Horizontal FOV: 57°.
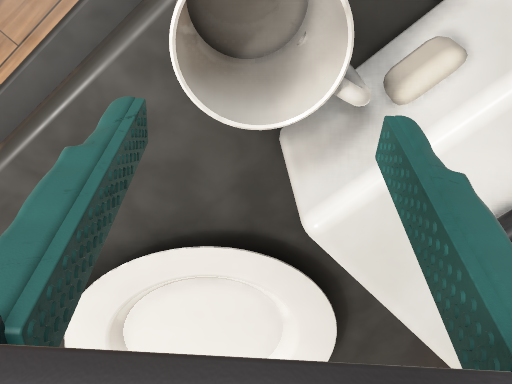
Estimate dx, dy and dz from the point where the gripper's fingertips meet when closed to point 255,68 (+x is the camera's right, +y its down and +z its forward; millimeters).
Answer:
(-3, -63, 160)

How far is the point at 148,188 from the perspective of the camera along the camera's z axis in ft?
1.327

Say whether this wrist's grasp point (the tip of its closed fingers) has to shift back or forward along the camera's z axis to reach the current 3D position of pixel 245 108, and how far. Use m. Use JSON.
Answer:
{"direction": "forward", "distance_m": 0.110}

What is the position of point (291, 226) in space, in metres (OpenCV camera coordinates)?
(0.033, 0.032, 0.443)

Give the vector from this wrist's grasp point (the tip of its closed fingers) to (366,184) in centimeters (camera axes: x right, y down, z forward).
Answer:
(5.9, 1.8, 9.9)

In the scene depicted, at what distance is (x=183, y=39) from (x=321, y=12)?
0.086m

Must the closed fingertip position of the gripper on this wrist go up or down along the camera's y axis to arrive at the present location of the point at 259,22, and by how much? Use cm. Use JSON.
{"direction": "up", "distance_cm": 9.4}

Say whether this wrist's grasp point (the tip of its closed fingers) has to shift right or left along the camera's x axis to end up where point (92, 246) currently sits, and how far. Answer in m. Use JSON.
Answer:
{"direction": "left", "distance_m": 0.041}

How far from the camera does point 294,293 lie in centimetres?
46.7

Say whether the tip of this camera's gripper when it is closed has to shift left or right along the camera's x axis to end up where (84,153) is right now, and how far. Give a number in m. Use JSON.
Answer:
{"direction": "left", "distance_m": 0.048}

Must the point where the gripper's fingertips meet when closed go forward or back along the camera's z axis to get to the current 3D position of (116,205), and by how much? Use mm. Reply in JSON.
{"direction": "back", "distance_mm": 38}

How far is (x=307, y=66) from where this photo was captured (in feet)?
0.956

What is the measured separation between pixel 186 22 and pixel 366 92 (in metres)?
0.121

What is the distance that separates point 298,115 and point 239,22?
0.344 ft

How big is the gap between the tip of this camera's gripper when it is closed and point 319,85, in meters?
0.111

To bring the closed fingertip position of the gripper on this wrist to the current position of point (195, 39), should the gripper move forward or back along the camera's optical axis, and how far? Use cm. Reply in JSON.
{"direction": "forward", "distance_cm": 14.5}

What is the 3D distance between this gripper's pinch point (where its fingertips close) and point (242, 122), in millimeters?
97

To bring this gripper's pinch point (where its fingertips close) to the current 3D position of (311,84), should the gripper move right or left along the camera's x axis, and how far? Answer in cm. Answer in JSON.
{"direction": "right", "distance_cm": 2.9}

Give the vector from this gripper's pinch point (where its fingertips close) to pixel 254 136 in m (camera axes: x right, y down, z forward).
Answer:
(-0.004, -0.023, 0.218)

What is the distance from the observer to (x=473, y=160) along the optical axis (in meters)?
0.257
